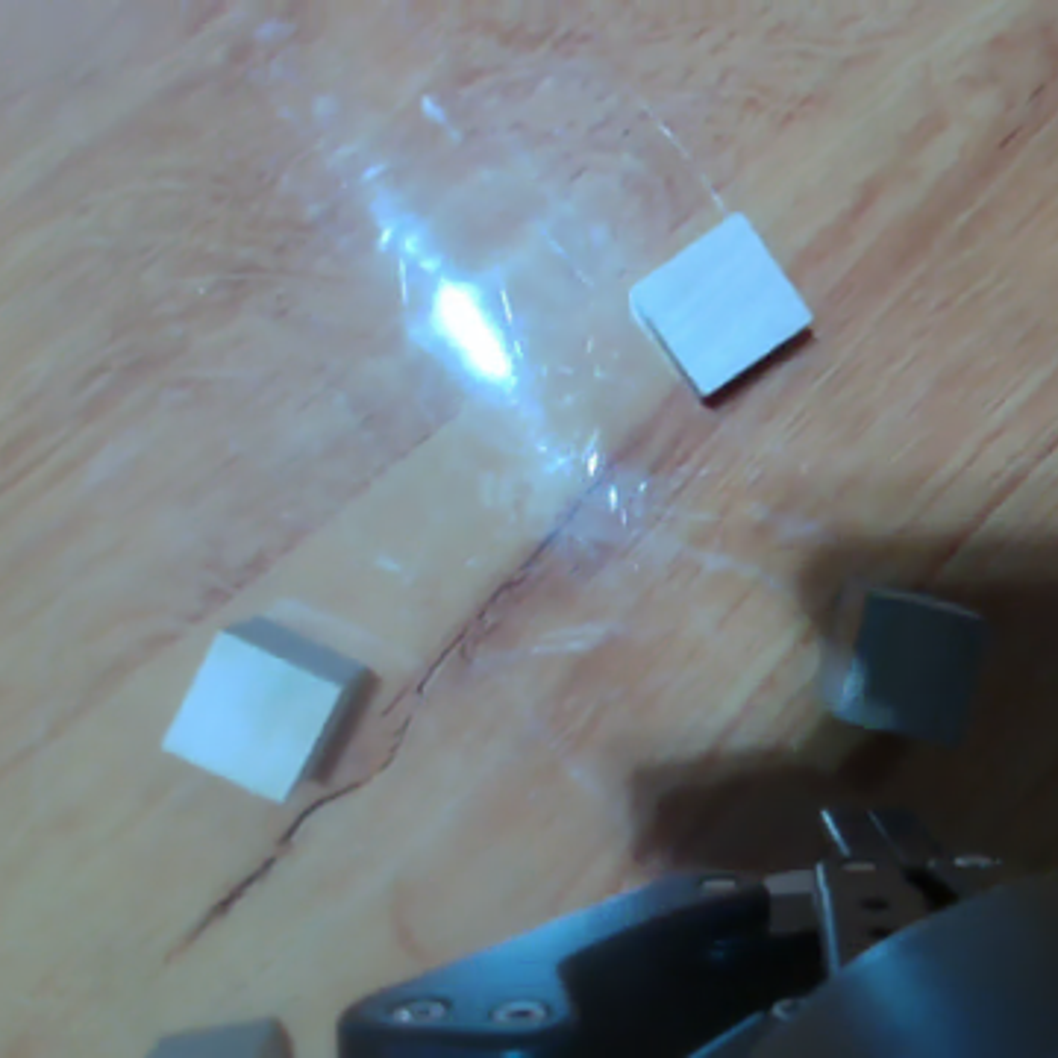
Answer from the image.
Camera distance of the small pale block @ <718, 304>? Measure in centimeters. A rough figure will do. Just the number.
29
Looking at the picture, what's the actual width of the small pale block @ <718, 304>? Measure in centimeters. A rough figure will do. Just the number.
3
